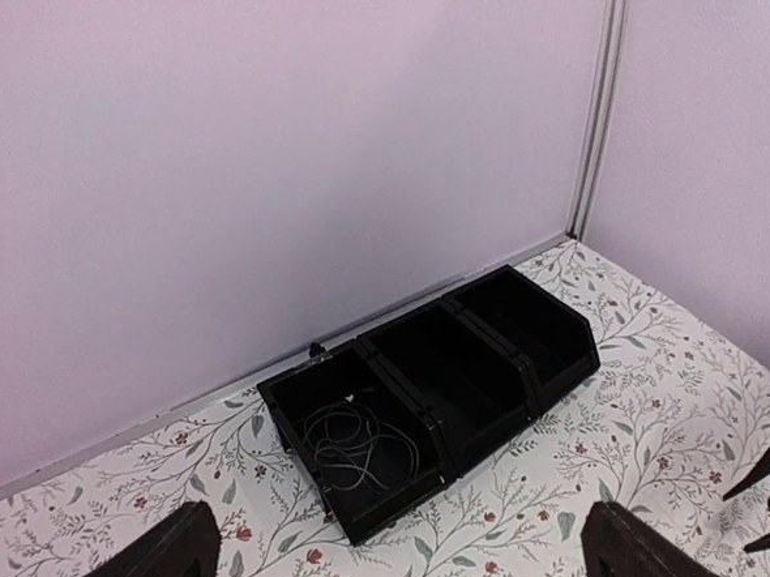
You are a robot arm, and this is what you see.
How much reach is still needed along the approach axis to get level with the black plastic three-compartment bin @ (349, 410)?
approximately 336 mm
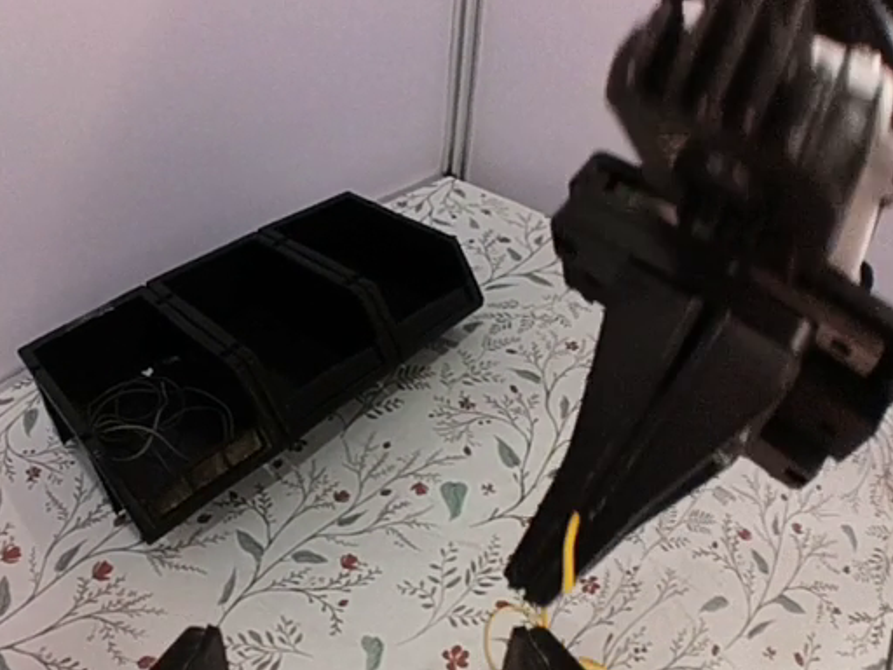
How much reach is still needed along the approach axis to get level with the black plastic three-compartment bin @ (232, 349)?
approximately 304 mm
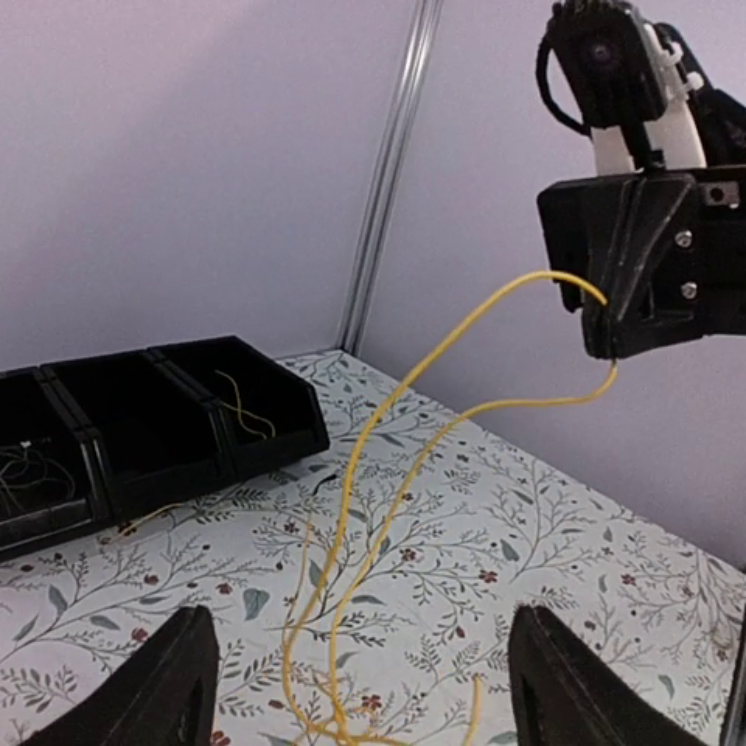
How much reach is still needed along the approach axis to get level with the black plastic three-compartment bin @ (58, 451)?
approximately 281 mm
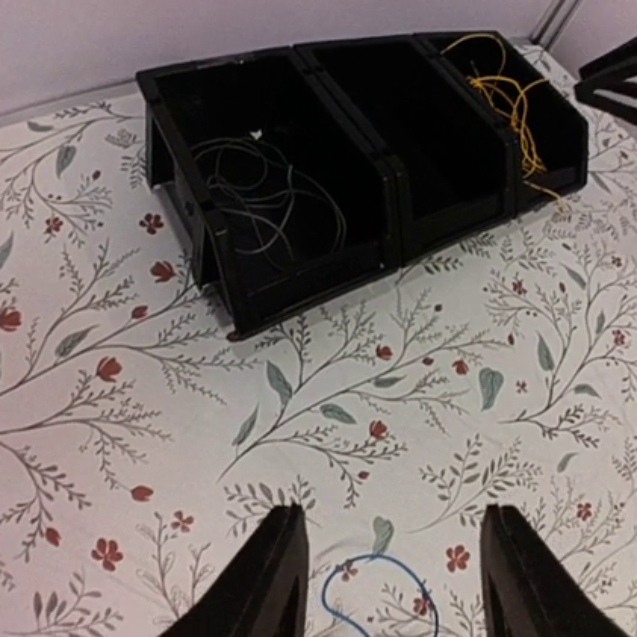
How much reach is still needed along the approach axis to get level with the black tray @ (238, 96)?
approximately 312 mm
